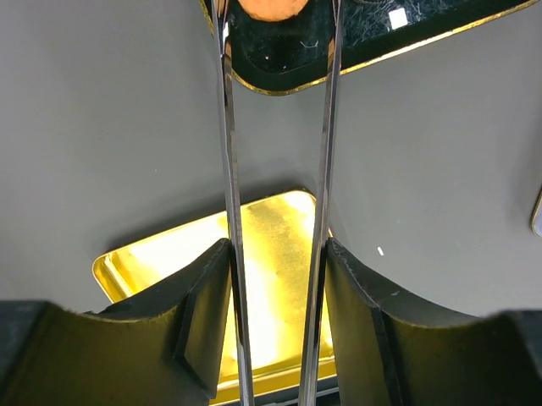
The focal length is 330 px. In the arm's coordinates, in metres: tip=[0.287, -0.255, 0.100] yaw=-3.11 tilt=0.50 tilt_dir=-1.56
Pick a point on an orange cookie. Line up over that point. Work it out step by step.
Orange cookie: pixel (277, 12)
Where the gripper would land: (277, 187)
Gap right in the picture ≈ 0.001 m
Gap up in the picture ≈ 0.103 m
Picture right, in the arm's axes = (cos(yaw), sin(yaw)) = (cos(-3.11), sin(-3.11)) = (-1.000, -0.032)
Picture up, in the arm's axes = (-sin(yaw), cos(yaw)) = (0.032, -1.000)
Move = gap right · picture right + gap up · picture up = 0.001 · (-1.000, -0.032) + 0.103 · (0.032, -1.000) = (0.002, -0.103) m
New position = tip + move = (0.287, -0.255) + (0.002, -0.103) = (0.289, -0.358) m
Length of the move = √(0.002² + (-0.103)²) = 0.103 m
Lined up to begin with (within 0.02 m)? 0.103 ≥ 0.02, so no
